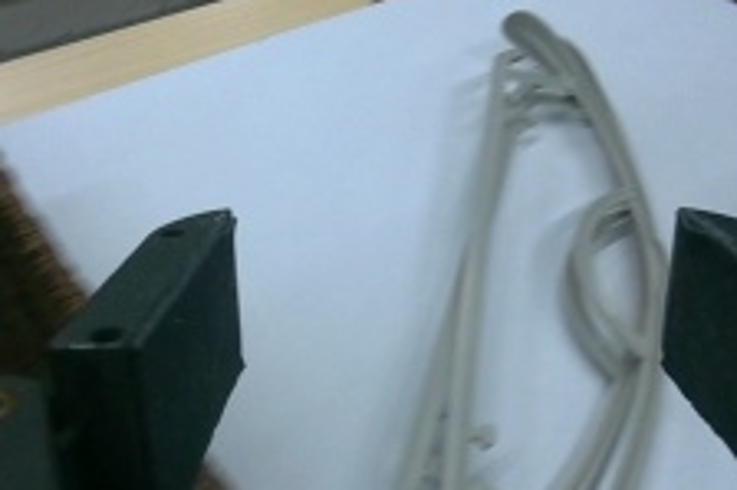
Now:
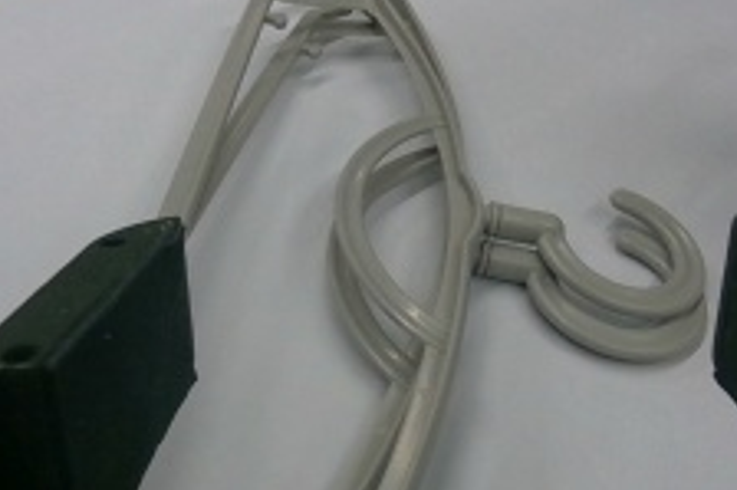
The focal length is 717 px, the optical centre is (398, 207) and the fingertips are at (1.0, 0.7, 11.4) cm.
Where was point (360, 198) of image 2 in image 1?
[588, 248]
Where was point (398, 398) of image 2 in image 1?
[620, 390]
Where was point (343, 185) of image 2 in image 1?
[579, 235]
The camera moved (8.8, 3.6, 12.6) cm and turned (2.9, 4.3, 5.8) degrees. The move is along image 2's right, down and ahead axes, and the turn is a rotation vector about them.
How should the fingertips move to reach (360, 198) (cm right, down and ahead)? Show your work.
Same point in image 1: (588, 248)
Lens distortion: small
With the camera's turn undone = (588, 248) rotated by (-2.9, -4.3, -5.8) degrees = (537, 267)
Disparity in x = 537 - 360 = 177 px
Pixels from centre = 537 - 398 = 139 px
Depth = (focal length * move right - pixels from centre * move ahead) / disparity = (717 * 8.8 - 139 * 12.6) / 177 = (6309.6 - 1751.4) / 177 = 4558.2 / 177 = 25.8 cm
Right of the camera = (x - centre x) * depth / focal length = (360 - 398) * 25.8 / 717 = -1.4 cm
Down from the camera = (y - centre y) * depth / focal length = (198 - 207) * 25.8 / 717 = -0.3 cm
Offset = (right, down, depth) - fingertips = (-1.4, -0.3, 25.8) - (1.0, 0.7, 11.4) = (-2.4, -1.0, 14.4) cm
Would the fingertips close on that exact spot? no
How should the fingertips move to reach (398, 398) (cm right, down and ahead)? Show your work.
Same point in image 1: (620, 390)
Lens distortion: small
With the camera's turn undone = (620, 390) rotated by (-2.9, -4.3, -5.8) degrees = (584, 404)
Disparity in x = 584 - 398 = 186 px
Pixels from centre = 584 - 398 = 186 px
Depth = (focal length * move right - pixels from centre * move ahead) / disparity = (717 * 8.8 - 186 * 12.6) / 186 = (6309.6 - 2343.6) / 186 = 3966 / 186 = 21.3 cm
Right of the camera = (x - centre x) * depth / focal length = (398 - 398) * 21.3 / 717 = 0.0 cm
Down from the camera = (y - centre y) * depth / focal length = (398 - 207) * 21.3 / 717 = 5.7 cm
Offset = (right, down, depth) - fingertips = (0.0, 5.7, 21.3) - (1.0, 0.7, 11.4) = (-1.0, 5.0, 9.9) cm
Would the fingertips close on that exact spot? no
